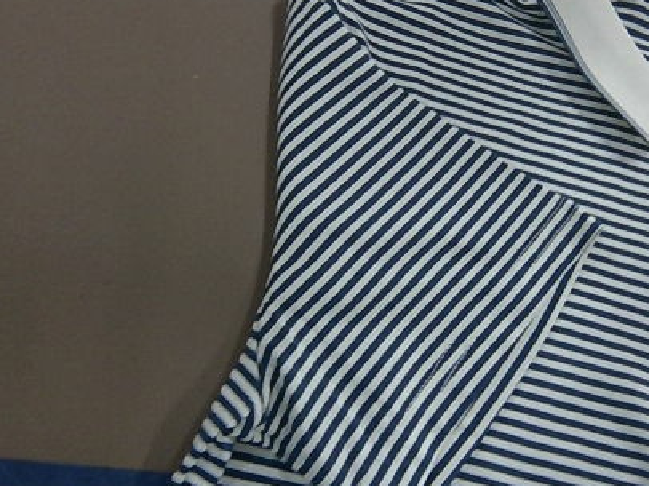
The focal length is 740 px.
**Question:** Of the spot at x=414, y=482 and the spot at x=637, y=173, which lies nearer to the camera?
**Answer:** the spot at x=414, y=482

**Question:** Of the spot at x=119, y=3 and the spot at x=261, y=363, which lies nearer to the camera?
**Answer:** the spot at x=261, y=363

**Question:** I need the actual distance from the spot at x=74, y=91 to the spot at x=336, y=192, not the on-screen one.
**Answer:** 118 millimetres

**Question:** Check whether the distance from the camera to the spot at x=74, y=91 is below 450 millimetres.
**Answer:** yes

